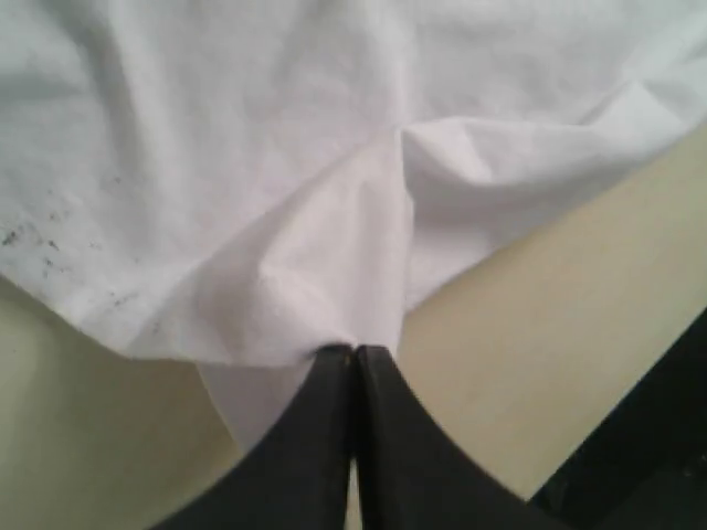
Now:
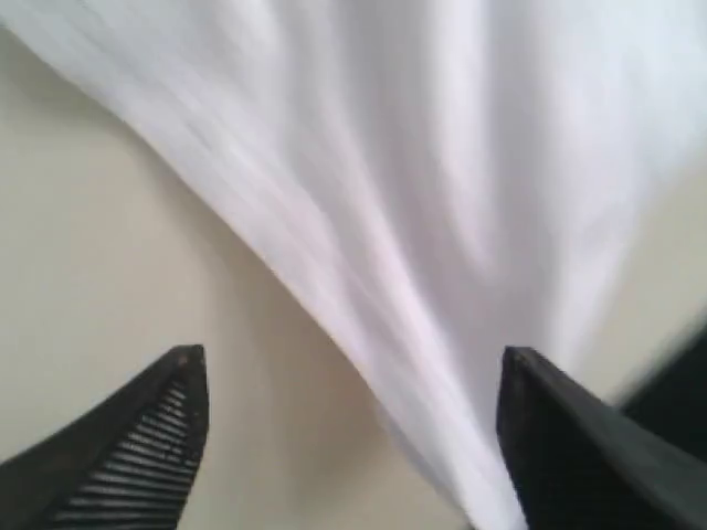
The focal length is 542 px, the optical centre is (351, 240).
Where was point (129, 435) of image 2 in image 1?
on the gripper
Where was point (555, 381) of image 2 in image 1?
on the gripper
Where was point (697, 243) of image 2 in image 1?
[638, 317]
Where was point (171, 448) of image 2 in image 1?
on the gripper
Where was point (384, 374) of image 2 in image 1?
hidden
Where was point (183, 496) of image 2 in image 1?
on the gripper
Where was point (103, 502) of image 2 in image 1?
on the gripper
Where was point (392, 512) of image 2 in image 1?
out of view
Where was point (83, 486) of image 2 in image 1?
on the gripper
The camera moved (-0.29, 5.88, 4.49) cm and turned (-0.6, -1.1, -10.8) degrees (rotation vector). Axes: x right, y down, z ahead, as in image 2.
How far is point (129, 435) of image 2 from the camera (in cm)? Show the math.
Match in image 1: it moves with the camera, so can't triangulate
Depth: about 8.2 cm
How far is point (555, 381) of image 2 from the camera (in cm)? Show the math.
Match in image 1: it moves with the camera, so can't triangulate
Depth: about 9.9 cm
